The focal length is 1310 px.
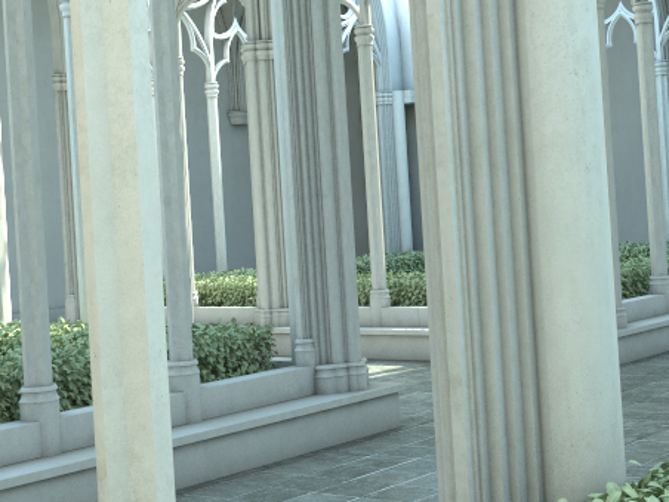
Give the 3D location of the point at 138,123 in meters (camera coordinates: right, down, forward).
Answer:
(-0.44, -0.29, 2.93)

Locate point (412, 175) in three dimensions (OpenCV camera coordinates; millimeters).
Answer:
(1561, -1520, 26301)

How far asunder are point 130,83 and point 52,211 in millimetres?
22089

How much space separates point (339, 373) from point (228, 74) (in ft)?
60.6

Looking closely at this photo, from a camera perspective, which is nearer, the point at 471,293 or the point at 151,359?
the point at 151,359

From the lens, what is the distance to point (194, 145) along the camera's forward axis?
2740cm

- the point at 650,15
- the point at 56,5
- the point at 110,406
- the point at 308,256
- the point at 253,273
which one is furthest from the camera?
the point at 253,273

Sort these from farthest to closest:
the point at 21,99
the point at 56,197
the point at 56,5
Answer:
the point at 56,197 → the point at 56,5 → the point at 21,99

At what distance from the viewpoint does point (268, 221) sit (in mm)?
17021

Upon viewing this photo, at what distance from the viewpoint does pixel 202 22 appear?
90.7ft

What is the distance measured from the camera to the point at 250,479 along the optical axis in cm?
913

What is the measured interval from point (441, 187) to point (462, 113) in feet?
0.77

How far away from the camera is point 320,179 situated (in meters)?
10.5

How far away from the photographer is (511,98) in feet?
13.3

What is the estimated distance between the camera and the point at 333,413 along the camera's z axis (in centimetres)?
1023

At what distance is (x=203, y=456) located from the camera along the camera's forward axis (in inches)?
359

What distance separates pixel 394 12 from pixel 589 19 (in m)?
22.8

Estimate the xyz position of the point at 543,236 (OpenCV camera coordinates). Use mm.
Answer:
(647, -46, 4050)

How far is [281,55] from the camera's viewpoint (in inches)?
412

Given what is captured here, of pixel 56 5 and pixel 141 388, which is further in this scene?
pixel 56 5

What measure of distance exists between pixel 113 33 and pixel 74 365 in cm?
653

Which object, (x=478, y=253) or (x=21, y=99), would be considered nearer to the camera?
(x=478, y=253)

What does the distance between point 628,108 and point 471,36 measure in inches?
962
